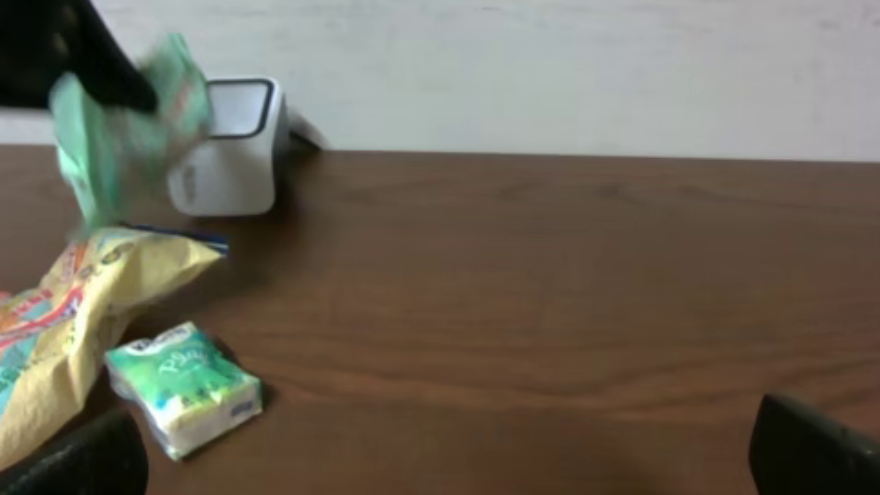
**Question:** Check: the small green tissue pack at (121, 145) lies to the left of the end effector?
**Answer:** Yes

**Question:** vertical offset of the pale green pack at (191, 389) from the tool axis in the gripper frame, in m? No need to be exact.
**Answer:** Shift 0.11 m down.

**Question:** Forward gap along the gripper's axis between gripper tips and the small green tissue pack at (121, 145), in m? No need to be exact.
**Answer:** About 0.24 m along the axis.

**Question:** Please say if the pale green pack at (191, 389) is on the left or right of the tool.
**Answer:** My answer: left.

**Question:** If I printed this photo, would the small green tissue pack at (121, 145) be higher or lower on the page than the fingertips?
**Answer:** In the photo, the small green tissue pack at (121, 145) appears higher than the fingertips.

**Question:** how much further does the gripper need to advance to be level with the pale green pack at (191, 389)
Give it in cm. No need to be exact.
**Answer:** I'd say 16 cm.

